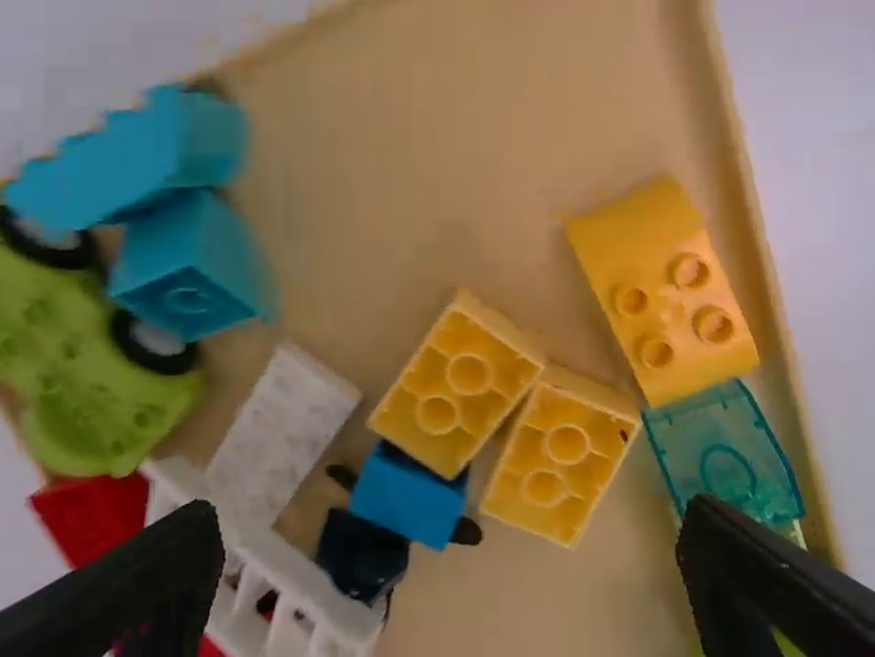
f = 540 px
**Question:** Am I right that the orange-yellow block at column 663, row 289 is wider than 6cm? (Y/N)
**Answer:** N

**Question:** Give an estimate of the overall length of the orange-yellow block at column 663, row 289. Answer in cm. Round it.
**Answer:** Lengthwise, the orange-yellow block at column 663, row 289 comes in at around 6cm.

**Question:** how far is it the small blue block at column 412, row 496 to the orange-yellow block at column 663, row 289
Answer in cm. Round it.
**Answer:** From the small blue block at column 412, row 496 to the orange-yellow block at column 663, row 289 it is 9cm.

